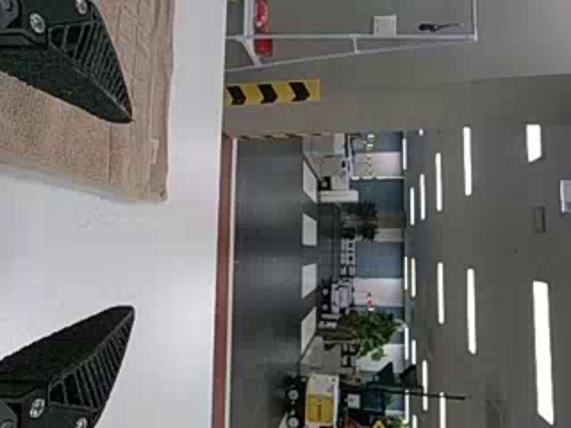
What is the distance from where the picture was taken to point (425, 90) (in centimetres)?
213.3

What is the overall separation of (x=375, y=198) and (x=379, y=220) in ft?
1.96

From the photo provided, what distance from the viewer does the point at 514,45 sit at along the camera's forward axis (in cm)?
198.4

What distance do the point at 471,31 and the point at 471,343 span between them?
5342 millimetres

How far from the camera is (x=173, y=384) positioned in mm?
501

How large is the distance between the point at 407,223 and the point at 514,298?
6.33 meters

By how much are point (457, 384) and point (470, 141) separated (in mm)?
4352

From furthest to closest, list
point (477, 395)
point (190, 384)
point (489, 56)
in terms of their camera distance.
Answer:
point (477, 395), point (489, 56), point (190, 384)

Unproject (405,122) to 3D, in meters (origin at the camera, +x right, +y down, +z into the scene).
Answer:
(0.826, -0.632, 2.654)

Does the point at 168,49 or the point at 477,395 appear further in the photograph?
the point at 477,395

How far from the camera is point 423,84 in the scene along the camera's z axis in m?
2.08

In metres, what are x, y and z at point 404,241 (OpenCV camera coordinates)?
(3.204, 0.745, 10.476)

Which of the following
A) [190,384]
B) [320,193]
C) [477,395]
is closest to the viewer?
[190,384]

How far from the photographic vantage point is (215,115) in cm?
63.4

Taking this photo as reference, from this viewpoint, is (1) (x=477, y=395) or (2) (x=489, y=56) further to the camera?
(1) (x=477, y=395)

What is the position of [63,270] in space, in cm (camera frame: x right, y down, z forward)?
(-18.6, 4.7, 32.1)

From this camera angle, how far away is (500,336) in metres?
4.82

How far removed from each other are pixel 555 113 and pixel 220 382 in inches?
119.67

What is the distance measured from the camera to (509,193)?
4.55m

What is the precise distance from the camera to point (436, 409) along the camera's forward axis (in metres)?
8.30

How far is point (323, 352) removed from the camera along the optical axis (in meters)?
8.56

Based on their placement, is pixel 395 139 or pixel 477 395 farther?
pixel 395 139

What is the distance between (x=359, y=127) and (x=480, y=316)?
4273 mm
